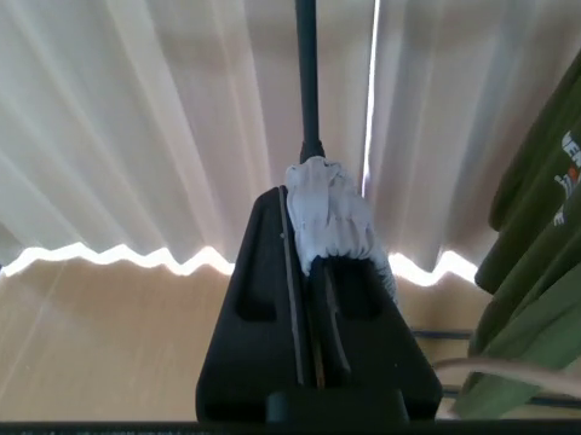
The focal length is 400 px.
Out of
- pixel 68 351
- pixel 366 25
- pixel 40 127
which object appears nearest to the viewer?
pixel 366 25

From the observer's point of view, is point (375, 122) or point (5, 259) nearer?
point (375, 122)

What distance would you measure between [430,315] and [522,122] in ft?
2.051

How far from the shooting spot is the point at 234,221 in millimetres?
1069

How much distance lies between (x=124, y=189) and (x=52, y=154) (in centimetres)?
18.7

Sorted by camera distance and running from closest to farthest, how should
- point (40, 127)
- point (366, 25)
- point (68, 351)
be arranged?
point (366, 25) < point (40, 127) < point (68, 351)

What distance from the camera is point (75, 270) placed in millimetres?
1403

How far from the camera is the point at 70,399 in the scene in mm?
1160

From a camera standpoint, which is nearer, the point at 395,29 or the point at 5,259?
the point at 395,29

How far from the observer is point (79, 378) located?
118.1 cm

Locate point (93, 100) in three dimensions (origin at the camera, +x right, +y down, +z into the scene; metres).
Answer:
(-0.406, -0.241, 0.781)

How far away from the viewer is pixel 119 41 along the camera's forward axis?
66.4 cm

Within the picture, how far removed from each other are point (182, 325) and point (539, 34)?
1.132 metres

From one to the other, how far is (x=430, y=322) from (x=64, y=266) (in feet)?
4.203

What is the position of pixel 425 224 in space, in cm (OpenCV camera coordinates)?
(32.9, 1.6, 99.5)

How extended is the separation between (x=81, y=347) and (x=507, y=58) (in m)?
1.364

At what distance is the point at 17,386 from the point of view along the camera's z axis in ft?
3.925

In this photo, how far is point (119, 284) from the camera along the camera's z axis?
1.351m

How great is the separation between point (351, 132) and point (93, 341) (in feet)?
3.496

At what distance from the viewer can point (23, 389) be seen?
1.191m

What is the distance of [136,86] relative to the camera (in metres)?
0.736

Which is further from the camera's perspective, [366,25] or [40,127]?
[40,127]

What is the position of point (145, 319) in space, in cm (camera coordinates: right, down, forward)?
(-47.8, 33.6, 126.0)
